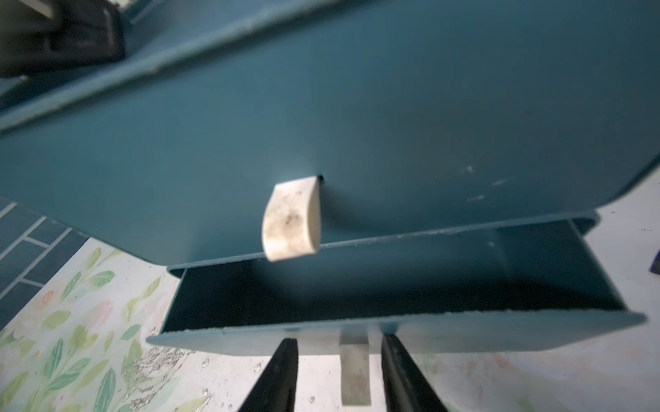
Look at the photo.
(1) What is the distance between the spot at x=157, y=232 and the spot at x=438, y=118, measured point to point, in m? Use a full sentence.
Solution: The spot at x=157, y=232 and the spot at x=438, y=118 are 0.102 m apart.
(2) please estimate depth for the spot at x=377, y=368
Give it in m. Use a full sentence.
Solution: The spot at x=377, y=368 appears at a camera distance of 0.199 m.
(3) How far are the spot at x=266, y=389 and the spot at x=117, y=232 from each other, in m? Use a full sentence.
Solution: The vector from the spot at x=266, y=389 to the spot at x=117, y=232 has a length of 0.081 m.
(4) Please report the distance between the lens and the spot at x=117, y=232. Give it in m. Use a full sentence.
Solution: Relative to the camera, the spot at x=117, y=232 sits at a depth of 0.091 m.
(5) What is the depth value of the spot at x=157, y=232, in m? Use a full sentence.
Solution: The camera depth at the spot at x=157, y=232 is 0.090 m.
